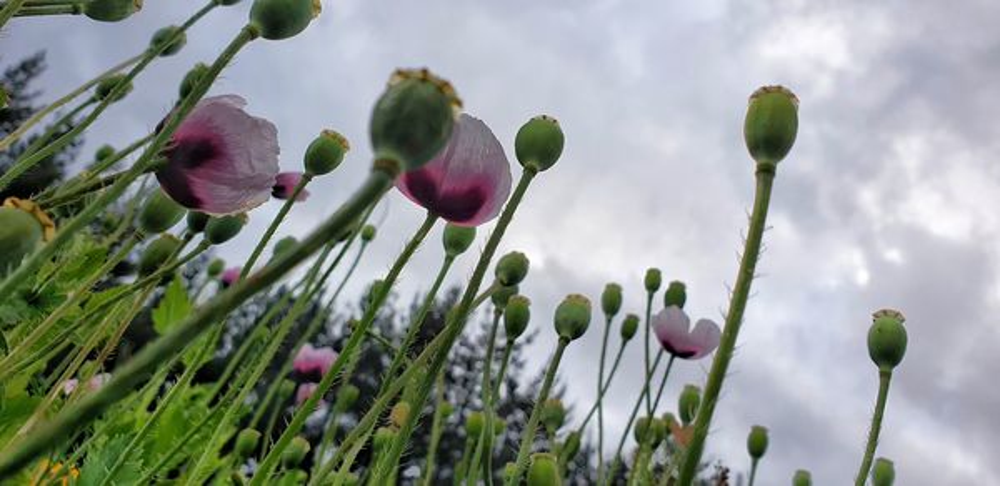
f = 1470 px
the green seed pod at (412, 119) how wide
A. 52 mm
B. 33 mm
B
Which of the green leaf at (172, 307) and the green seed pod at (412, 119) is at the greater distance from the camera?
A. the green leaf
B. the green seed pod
A
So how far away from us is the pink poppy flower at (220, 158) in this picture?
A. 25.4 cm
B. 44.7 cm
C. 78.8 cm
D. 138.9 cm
C
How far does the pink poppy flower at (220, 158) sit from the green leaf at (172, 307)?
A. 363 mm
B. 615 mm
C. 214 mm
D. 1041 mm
B
